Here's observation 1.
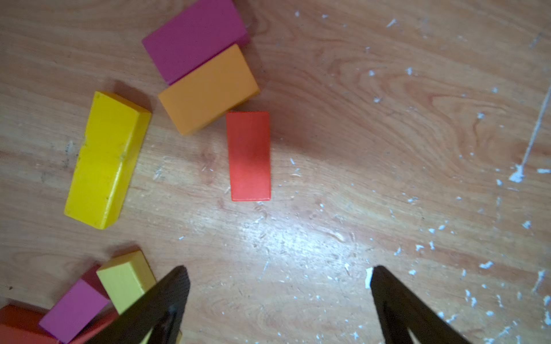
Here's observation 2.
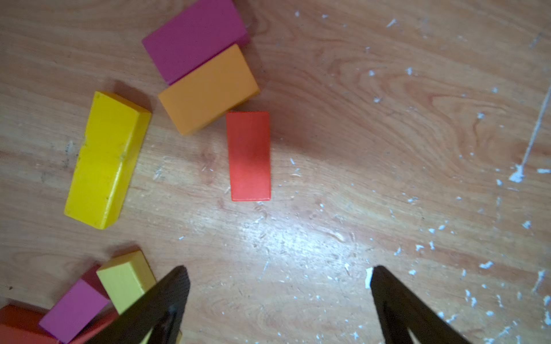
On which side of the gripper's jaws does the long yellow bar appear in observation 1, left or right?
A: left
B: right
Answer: A
